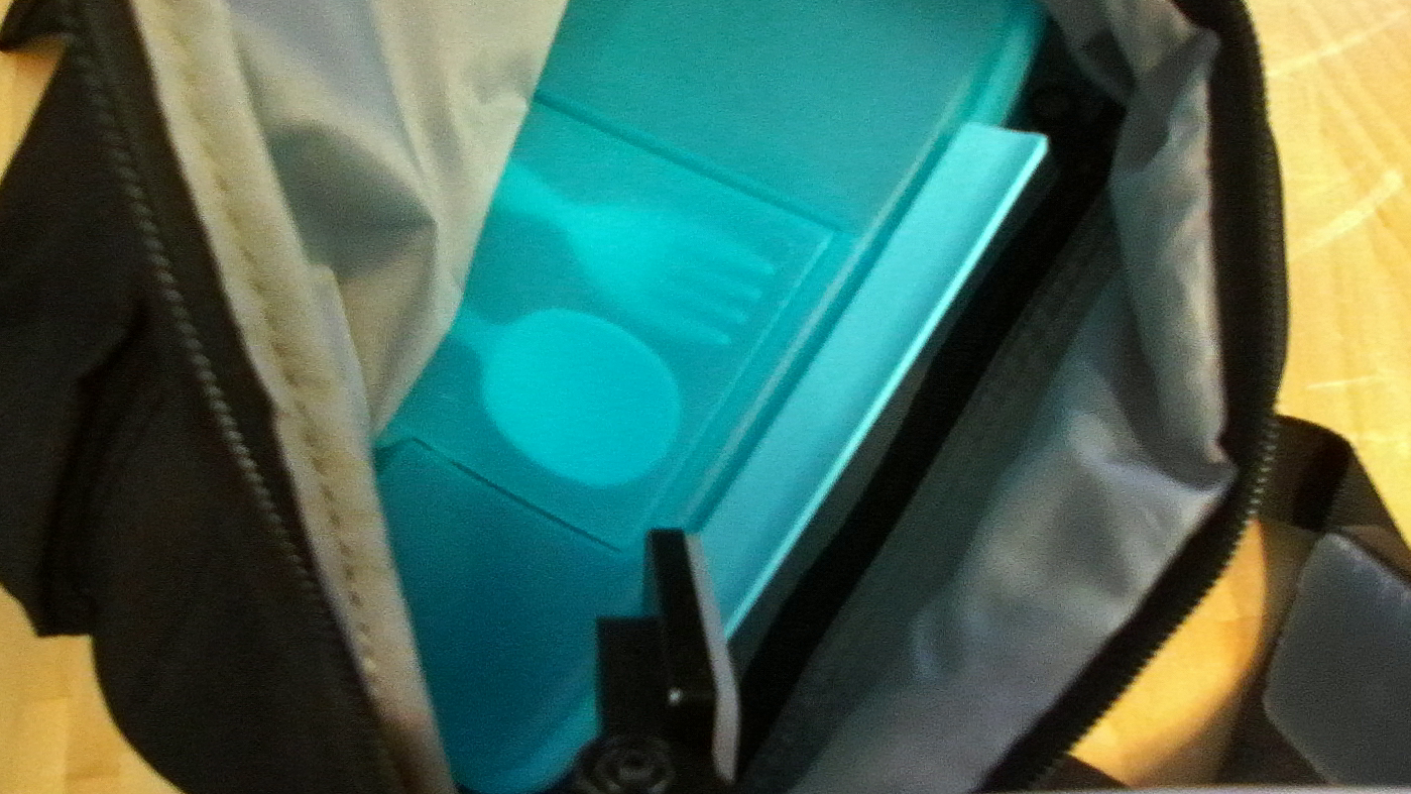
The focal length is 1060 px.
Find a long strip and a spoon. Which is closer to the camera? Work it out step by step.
Long strip: pixel (879, 377), depth ~ 20.8 cm
Spoon: pixel (581, 401), depth ~ 23.1 cm
Depths: 20.8 < 23.1
Closer: long strip
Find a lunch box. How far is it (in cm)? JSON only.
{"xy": [483, 579], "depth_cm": 23.0}
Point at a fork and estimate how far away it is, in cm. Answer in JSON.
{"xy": [656, 277], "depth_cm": 23.1}
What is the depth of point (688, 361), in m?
0.225
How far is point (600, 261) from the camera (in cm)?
23.6
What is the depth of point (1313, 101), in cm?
28.6
